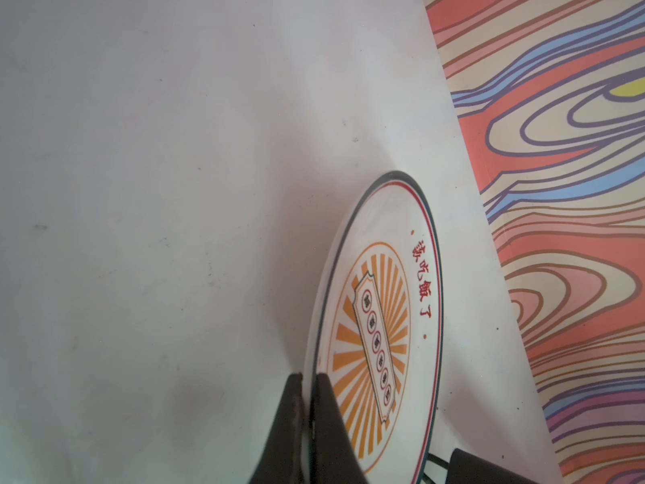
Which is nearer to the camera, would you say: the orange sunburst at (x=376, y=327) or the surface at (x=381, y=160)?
the orange sunburst at (x=376, y=327)
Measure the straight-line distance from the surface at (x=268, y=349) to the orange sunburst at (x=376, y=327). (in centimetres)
about 7 centimetres
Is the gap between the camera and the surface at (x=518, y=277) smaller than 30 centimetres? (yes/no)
no
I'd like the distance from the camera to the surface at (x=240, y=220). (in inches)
about 5 inches
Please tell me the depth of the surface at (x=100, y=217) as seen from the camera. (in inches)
about 4 inches
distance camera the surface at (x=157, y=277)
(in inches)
about 4 inches
